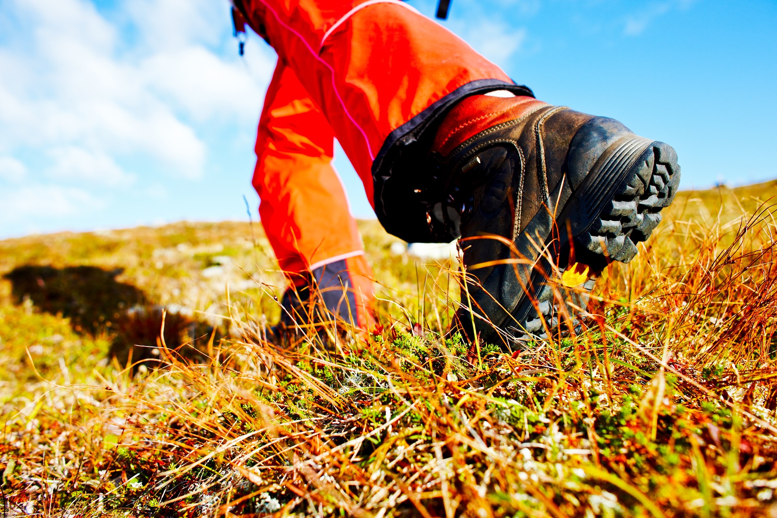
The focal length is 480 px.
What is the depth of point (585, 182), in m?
0.453
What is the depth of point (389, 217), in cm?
57.0
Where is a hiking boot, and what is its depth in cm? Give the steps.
Location: (544, 212)
Opposite edges: (457, 317), (623, 126)
Size in the image = sqrt((623 - 457)^2 + (317 - 126)^2) = 253 px
Real size ≈ 25.0 cm
Depth = focal length * real size / size in the image = 480 * 25.0 / 253 = 47.4 cm
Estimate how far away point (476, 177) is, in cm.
51.6
